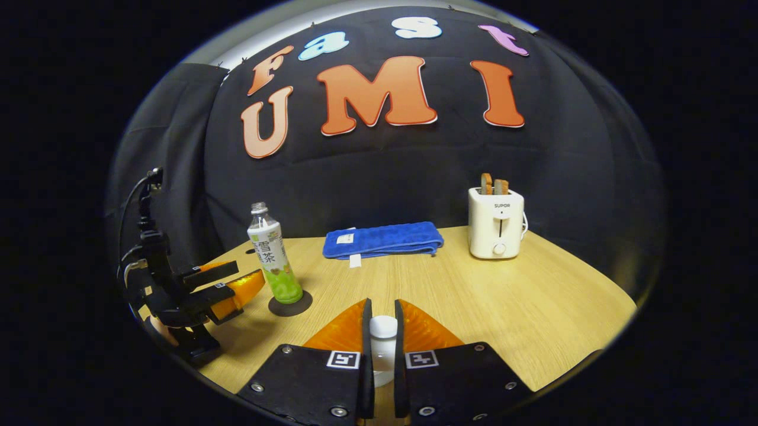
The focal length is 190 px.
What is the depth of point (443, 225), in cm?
65.2
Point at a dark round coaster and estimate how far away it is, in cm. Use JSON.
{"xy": [282, 309], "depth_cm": 29.8}
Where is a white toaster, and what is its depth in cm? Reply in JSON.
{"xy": [498, 223], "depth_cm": 37.5}
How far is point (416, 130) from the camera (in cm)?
55.7
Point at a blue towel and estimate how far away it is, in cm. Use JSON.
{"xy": [409, 237], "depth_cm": 57.3}
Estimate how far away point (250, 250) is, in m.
0.666
